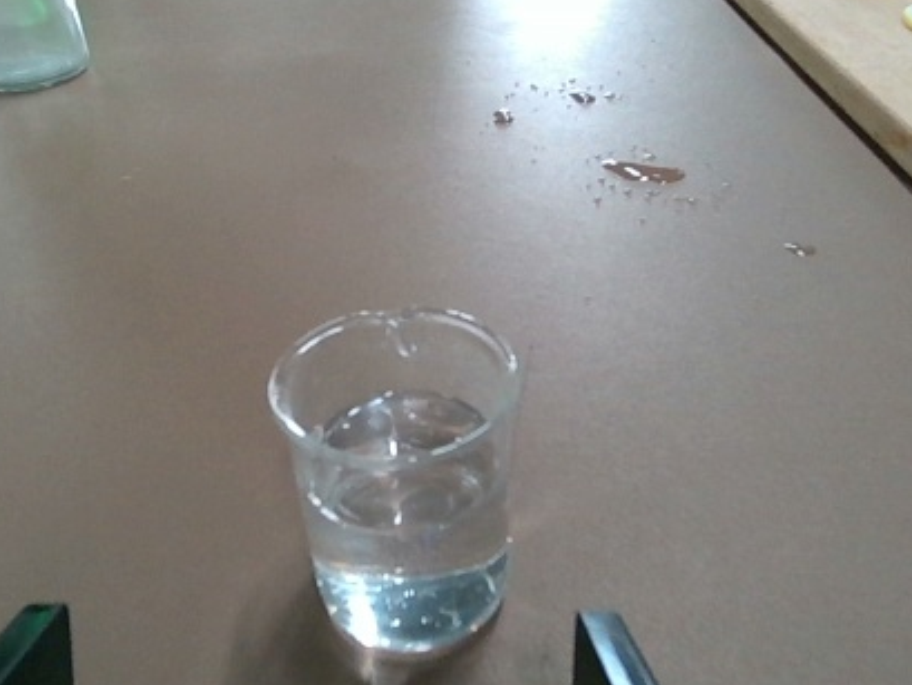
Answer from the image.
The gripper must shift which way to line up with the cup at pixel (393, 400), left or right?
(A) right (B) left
(A)
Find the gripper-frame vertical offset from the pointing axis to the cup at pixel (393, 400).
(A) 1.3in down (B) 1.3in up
(B)
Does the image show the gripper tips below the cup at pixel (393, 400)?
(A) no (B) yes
(B)
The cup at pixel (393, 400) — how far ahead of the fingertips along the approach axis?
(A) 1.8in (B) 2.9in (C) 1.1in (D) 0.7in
(A)
